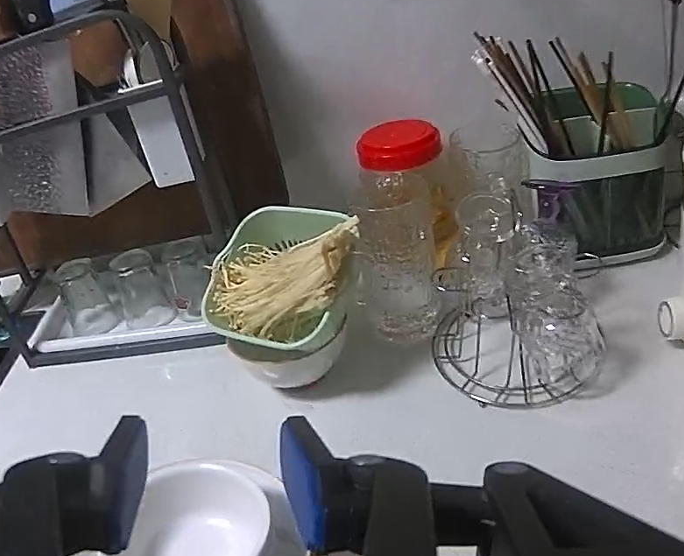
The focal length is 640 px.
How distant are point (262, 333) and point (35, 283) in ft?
1.147

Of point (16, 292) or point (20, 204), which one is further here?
point (16, 292)

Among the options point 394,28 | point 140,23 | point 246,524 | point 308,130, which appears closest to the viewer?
point 246,524

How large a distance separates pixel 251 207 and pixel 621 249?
1.348 ft

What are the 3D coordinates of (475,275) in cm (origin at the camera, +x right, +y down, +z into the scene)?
(12.7, -0.2, 60.4)

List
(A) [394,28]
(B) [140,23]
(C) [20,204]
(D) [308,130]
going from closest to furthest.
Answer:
(B) [140,23] < (C) [20,204] < (A) [394,28] < (D) [308,130]

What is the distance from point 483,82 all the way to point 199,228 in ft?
1.167

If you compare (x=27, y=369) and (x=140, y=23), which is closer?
(x=140, y=23)

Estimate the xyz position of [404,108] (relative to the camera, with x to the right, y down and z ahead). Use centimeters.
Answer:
(7.3, -18.7, 70.8)

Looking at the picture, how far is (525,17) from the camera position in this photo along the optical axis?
646mm

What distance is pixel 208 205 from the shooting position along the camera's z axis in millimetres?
597

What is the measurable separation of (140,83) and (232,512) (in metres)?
0.373

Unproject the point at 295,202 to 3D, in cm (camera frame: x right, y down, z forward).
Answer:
(-5.5, -9.0, 77.4)

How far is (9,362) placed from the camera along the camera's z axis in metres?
0.727

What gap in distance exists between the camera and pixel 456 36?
2.171ft

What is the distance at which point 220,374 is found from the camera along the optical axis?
0.653 meters

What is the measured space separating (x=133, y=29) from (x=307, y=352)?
328 mm

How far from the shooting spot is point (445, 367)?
23.87 inches

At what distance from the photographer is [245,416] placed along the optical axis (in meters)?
0.597

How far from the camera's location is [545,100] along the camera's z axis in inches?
23.64

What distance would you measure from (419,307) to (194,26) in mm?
360

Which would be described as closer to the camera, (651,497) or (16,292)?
(651,497)

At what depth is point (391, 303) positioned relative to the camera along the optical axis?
0.624 m
